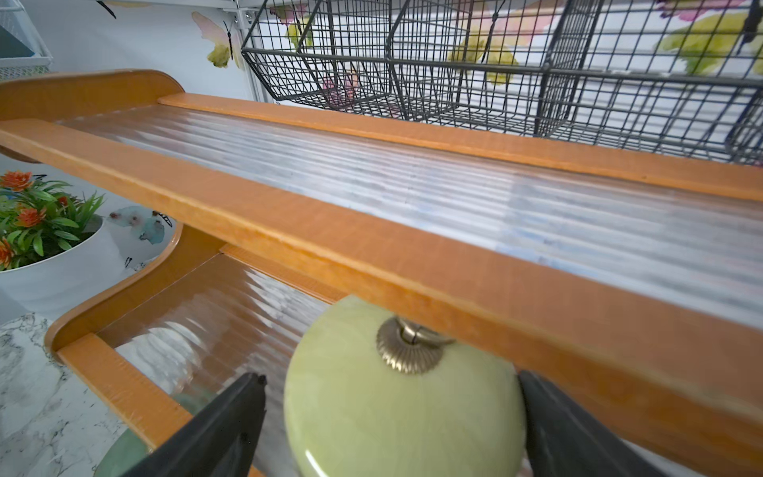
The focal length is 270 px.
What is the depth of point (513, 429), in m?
0.074
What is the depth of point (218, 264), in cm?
26.1
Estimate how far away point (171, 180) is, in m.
0.083
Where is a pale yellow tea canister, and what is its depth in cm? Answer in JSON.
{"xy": [396, 413], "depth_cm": 7.2}
